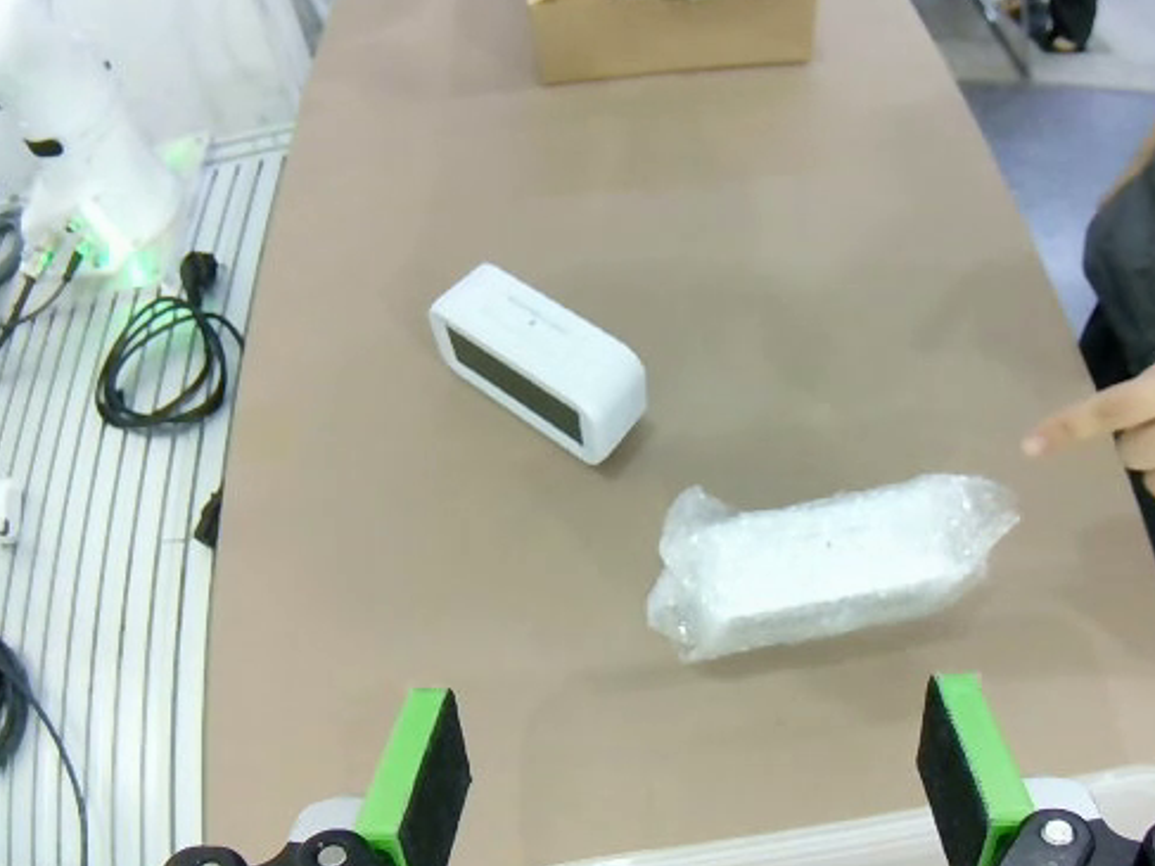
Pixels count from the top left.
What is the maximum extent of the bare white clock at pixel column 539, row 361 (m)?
That's around 0.140 meters.
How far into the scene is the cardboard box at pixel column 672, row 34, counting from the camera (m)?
0.671 meters from the camera.
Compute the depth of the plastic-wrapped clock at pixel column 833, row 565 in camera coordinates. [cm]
Maybe 41.9 centimeters.
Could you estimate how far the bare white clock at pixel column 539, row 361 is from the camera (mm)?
481 millimeters.
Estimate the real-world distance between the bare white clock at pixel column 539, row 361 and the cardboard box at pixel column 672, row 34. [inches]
14.4 inches
